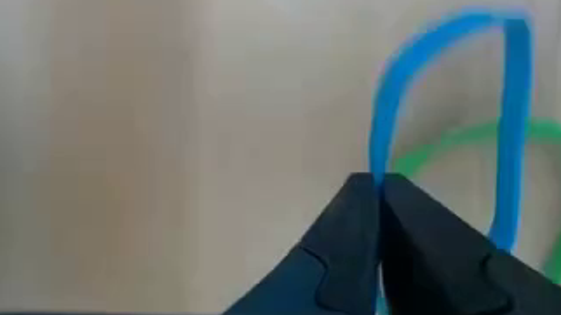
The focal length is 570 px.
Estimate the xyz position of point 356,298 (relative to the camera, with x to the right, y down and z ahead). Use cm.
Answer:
(0.8, 1.5, 6.3)

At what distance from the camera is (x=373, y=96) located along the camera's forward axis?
14.5 centimetres

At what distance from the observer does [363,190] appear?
3.84 inches

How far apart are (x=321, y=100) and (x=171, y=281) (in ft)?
0.230

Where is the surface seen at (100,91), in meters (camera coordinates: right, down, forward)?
(-0.052, -0.019, 0.163)

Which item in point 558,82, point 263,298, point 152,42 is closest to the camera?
point 263,298

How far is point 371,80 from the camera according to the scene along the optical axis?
0.144 metres

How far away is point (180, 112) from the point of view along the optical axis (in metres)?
0.159

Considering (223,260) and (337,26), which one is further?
(223,260)

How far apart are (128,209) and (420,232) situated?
110 mm

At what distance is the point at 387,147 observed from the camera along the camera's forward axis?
0.480 feet

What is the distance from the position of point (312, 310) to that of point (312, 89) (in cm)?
9.4

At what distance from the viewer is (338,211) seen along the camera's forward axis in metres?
0.088

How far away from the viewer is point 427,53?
5.48 inches

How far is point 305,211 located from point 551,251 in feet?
0.210

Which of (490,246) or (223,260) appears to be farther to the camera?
(223,260)

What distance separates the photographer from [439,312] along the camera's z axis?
6.7 cm
